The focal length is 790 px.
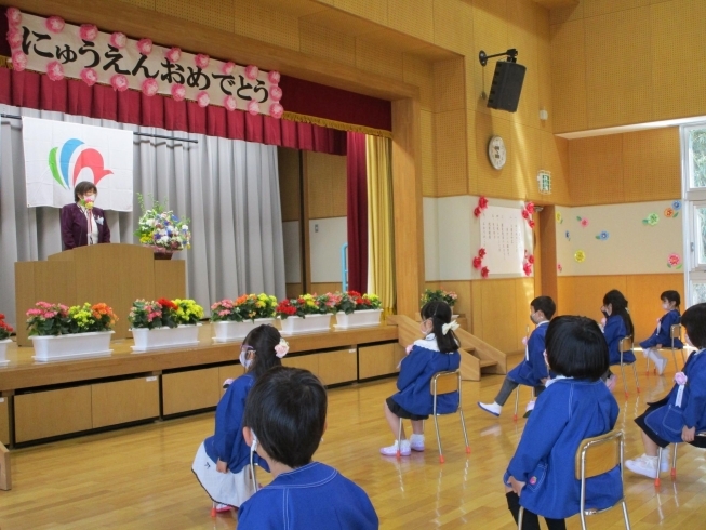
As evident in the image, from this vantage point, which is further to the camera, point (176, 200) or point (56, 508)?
point (176, 200)

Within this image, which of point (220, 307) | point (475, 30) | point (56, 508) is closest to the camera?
point (56, 508)

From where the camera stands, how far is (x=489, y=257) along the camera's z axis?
1034 cm

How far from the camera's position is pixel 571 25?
1169cm

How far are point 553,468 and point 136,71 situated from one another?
5.42 meters

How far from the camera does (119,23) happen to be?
21.6ft

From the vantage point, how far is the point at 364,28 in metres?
8.63

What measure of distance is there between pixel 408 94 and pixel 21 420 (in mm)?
5952

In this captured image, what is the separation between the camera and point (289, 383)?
6.01 ft

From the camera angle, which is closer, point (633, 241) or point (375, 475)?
point (375, 475)

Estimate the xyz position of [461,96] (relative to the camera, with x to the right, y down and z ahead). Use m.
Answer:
(1.37, -2.13, 9.96)

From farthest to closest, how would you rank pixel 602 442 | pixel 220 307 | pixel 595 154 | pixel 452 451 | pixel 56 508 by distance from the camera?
1. pixel 595 154
2. pixel 220 307
3. pixel 452 451
4. pixel 56 508
5. pixel 602 442

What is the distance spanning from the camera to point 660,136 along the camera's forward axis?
37.9ft

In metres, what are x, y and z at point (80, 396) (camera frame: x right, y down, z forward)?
(-2.10, 1.01, 6.07)

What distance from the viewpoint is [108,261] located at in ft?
25.1

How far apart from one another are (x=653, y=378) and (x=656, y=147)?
4436mm

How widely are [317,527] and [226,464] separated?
2.00m

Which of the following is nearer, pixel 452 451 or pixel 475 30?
pixel 452 451

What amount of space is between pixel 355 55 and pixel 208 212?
3.89 m

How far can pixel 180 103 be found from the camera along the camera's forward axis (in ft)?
25.2

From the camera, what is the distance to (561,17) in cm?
1178

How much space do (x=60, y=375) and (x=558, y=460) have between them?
4.35 m

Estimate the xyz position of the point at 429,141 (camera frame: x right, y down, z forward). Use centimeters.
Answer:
(98, -159, 1010)
